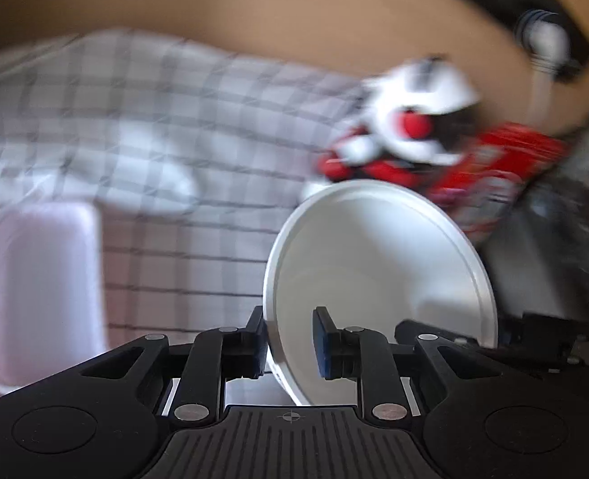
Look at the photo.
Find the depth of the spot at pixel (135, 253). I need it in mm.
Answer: Its depth is about 303 mm.
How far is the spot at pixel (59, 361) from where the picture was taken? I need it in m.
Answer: Maybe 0.220 m.
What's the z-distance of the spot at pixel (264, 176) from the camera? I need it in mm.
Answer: It's roughly 368 mm from the lens.
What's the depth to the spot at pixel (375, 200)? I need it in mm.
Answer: Somewhere near 171 mm.
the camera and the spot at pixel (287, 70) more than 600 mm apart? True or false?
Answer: false
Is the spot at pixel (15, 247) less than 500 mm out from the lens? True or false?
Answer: true
